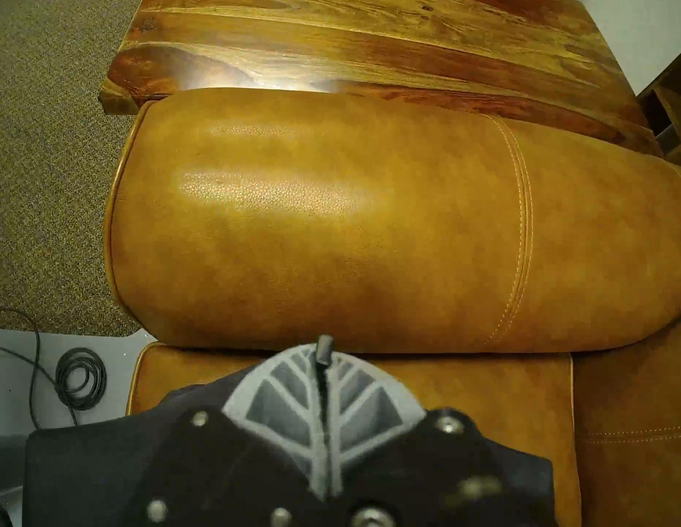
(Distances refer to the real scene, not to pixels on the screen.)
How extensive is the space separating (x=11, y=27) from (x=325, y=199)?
1.803 metres

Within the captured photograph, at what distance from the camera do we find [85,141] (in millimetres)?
963

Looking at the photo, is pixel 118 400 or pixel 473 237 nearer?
pixel 473 237

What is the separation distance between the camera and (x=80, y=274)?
832 mm

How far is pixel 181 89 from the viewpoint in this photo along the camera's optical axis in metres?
0.518

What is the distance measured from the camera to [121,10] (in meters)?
1.178

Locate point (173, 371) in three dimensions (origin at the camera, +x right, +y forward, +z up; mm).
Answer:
(-177, 365, -117)

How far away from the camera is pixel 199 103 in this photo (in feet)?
0.952

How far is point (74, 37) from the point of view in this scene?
3.590 ft

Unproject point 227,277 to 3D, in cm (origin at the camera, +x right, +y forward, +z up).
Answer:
(-8.7, 26.9, -1.1)

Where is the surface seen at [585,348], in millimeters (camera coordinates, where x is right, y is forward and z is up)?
(290, 399, -101)

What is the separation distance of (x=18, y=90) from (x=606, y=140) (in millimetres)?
1736

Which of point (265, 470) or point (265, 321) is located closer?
point (265, 470)

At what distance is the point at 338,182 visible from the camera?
0.917 ft

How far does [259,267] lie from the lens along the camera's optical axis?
0.883 feet

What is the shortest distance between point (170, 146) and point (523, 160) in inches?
12.32

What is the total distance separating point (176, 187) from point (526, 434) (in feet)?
1.447

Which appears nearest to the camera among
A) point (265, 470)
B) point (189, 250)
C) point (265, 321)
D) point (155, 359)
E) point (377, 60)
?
point (265, 470)

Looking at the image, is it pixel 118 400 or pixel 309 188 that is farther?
pixel 118 400

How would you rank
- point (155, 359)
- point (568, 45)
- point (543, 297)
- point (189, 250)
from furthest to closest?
point (568, 45)
point (155, 359)
point (543, 297)
point (189, 250)

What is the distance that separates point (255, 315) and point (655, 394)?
1.509 feet

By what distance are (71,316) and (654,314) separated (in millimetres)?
1110
